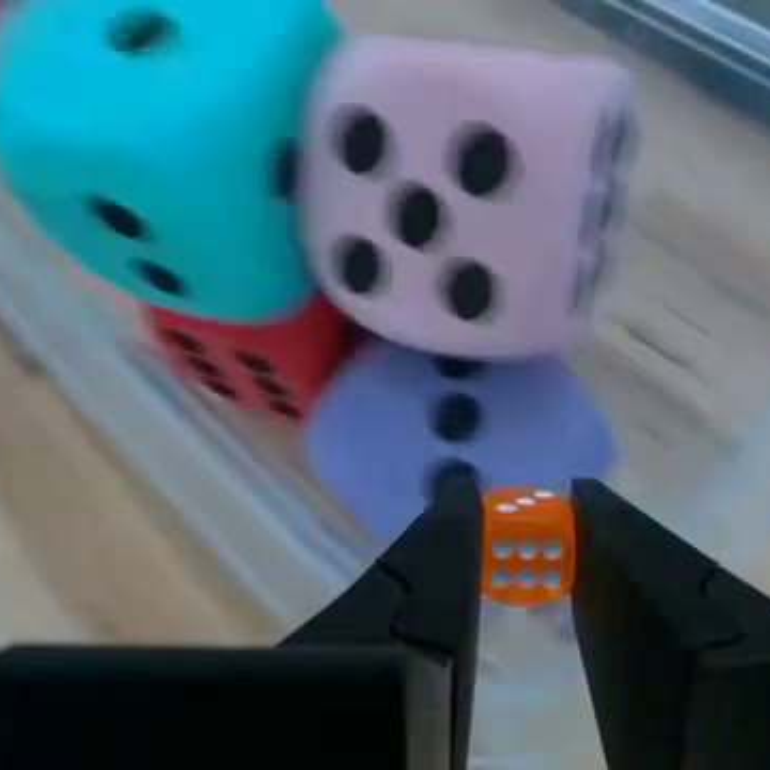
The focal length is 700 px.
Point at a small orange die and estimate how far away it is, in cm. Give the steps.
Pixel: (525, 544)
Opposite edges: (528, 488), (528, 606)
Apparent size = 606 - 488 = 118 px
True size ≈ 1.7 cm
Depth = focal length × true size / apparent size = 700 × 1.7 / 118 = 10.1 cm
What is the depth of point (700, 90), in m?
0.382
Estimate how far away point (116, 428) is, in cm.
31.2
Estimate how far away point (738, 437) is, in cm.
29.4
